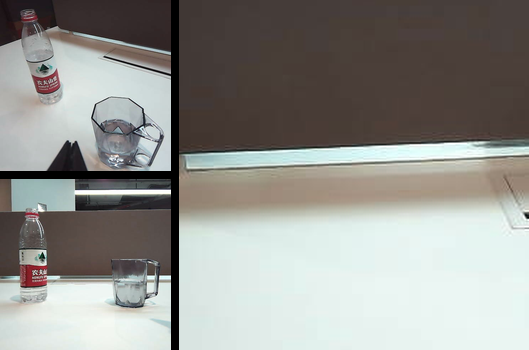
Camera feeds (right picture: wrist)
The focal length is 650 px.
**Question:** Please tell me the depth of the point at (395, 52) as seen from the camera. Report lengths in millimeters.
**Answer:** ~603 millimeters

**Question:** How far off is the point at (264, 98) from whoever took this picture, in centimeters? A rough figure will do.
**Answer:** ~63 centimeters

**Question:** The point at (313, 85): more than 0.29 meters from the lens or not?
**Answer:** yes

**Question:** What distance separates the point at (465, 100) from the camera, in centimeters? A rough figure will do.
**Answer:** ~62 centimeters

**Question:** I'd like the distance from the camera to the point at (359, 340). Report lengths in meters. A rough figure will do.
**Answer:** ~0.39 meters

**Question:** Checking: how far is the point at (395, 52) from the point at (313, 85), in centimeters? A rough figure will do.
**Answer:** ~8 centimeters

